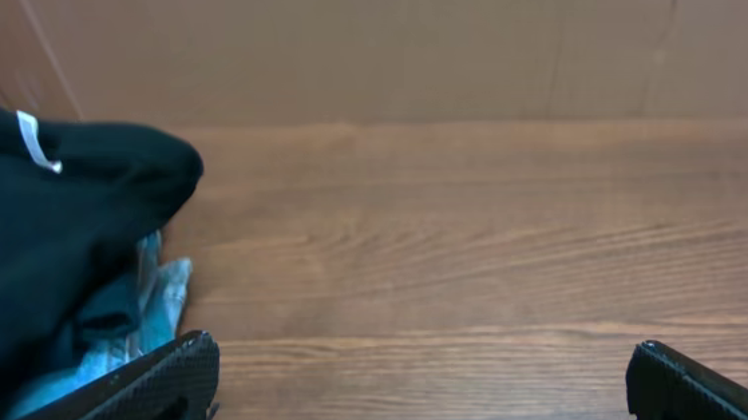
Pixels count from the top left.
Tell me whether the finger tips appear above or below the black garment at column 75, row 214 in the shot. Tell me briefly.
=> The finger tips appear below the black garment at column 75, row 214 in the shot.
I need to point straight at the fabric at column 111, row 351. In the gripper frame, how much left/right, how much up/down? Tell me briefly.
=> The gripper should go 17.8 centimetres left and 11.0 centimetres down.
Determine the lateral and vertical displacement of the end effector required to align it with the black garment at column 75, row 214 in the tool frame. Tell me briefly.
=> Move the gripper 19.8 centimetres left and 4.1 centimetres down.
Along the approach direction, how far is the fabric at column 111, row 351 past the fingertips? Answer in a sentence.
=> The forward offset of the fabric at column 111, row 351 from the gripper's fingertips along the approach axis is 11.1 centimetres.
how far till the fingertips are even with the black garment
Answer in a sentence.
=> The forward offset of the black garment from the gripper's fingertips along the approach axis is 14.4 centimetres.
